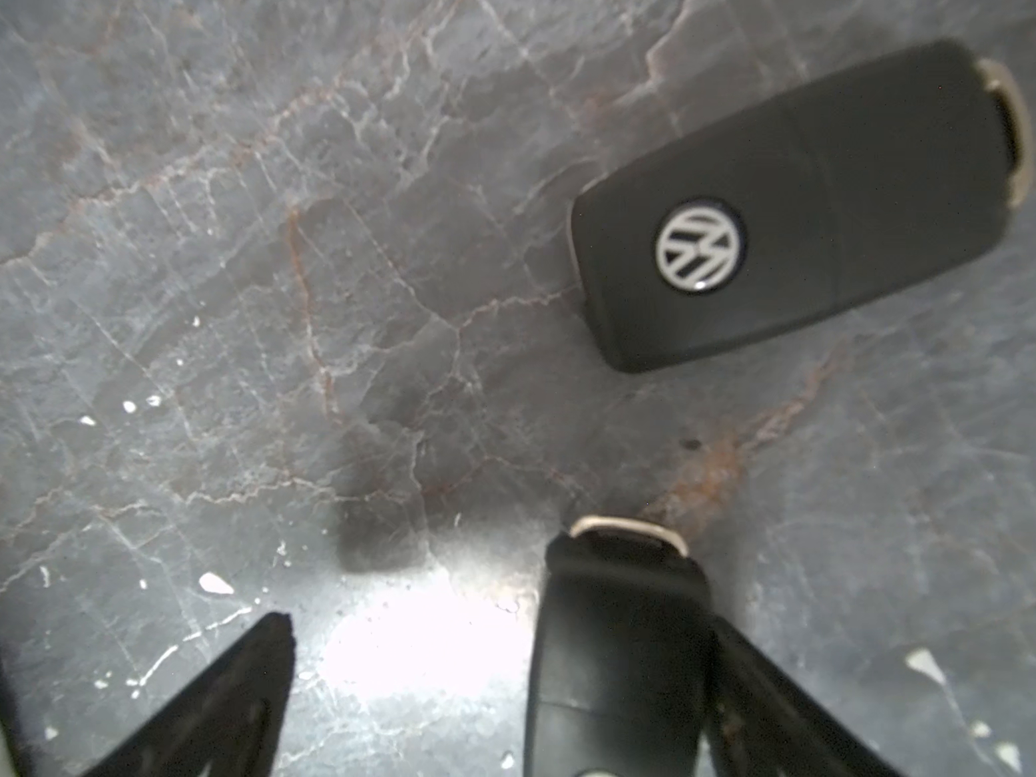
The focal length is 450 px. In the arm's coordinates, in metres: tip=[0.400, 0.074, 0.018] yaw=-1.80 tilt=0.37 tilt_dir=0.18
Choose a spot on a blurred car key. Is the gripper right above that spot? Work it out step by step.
Blurred car key: at (624, 657)
Spot straight below the gripper: (506, 608)
Offset right in the image ~ 0.024 m
Offset up in the image ~ 0.008 m, after correcting for the viewing angle (in raw pixels, the point is below the landing spot)
Image right, in the arm's axes = (cos(yaw), sin(yaw)) = (cos(-1.80), sin(-1.80)) = (-0.227, -0.974)
Image up, in the arm's axes = (-sin(yaw), cos(yaw)) = (0.974, -0.227)
Move = offset right * image right + offset up * image up = 0.024 * (-0.227, -0.974) + 0.008 * (0.974, -0.227) = (0.002, -0.025) m
New position = tip + move = (0.400, 0.074) + (0.002, -0.025) = (0.402, 0.049) m
Length of the move = sqrt(0.002**2 + (-0.025)**2) = 0.025 m
Lined up (within 0.02 m)? 0.025 >= 0.02, so no
